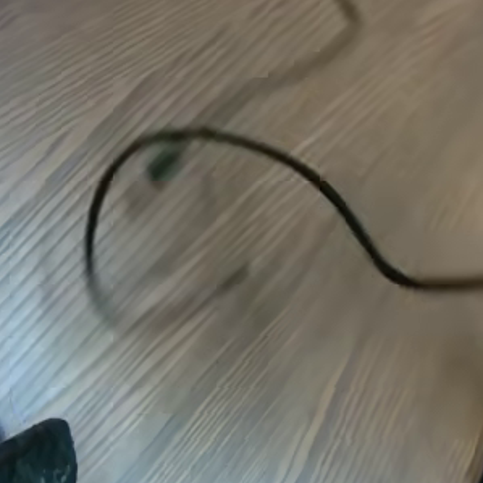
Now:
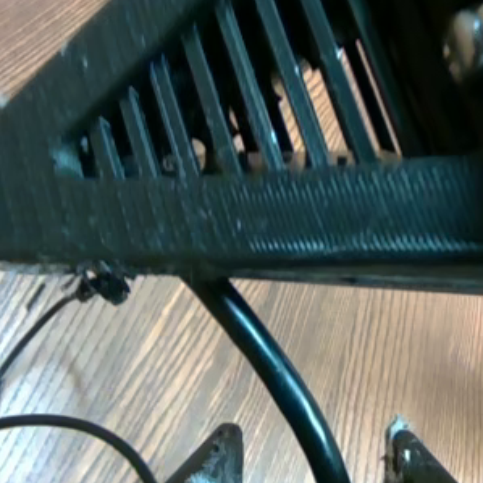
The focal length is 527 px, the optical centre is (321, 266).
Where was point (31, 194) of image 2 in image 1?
moved
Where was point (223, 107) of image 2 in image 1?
moved
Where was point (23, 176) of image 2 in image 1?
moved
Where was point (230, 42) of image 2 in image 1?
moved
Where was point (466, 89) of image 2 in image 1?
moved
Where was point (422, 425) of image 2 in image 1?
[435, 385]
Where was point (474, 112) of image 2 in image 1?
moved
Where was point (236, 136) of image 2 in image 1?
moved
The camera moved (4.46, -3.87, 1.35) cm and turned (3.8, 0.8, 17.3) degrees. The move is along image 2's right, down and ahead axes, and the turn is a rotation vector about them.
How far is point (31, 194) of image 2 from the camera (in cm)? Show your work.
Same point in image 1: it moved, so can't triangulate
Depth by eye ≈ 6.3 cm
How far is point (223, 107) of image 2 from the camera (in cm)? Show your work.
Same point in image 1: it moved, so can't triangulate
Depth by eye ≈ 6.2 cm
